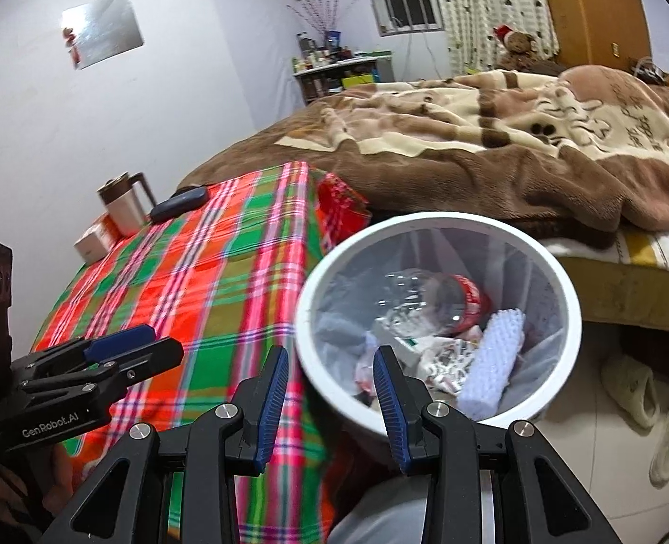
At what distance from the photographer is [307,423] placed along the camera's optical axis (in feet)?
0.620

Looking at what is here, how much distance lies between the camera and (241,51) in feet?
4.888

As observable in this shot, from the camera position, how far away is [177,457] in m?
0.060

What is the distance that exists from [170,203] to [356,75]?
7.004ft

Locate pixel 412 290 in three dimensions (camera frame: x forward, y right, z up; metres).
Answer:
(0.228, 0.062, -0.015)

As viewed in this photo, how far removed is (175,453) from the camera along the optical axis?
6.0 centimetres

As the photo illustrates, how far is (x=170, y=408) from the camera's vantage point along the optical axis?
0.202m

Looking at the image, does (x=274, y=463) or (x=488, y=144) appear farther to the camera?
(x=488, y=144)

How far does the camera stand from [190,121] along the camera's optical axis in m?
1.297

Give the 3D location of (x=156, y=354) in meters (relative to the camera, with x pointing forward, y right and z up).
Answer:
(0.141, -0.101, -0.046)

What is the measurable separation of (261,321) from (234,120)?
1.745 meters

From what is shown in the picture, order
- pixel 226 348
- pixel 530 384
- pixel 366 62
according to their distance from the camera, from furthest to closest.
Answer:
pixel 366 62, pixel 226 348, pixel 530 384

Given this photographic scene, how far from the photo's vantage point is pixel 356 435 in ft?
0.607

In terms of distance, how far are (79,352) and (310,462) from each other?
18.3 centimetres

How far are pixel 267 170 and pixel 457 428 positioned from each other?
59.1 centimetres

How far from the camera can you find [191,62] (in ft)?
3.911

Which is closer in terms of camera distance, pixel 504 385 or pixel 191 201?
pixel 504 385

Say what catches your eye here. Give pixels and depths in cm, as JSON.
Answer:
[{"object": "white round bin", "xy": [568, 300], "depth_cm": 18.0}, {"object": "red label", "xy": [472, 300], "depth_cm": 25.8}, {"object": "white foam block", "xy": [497, 362], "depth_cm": 19.1}, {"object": "small box", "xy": [96, 245], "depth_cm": 49.1}]
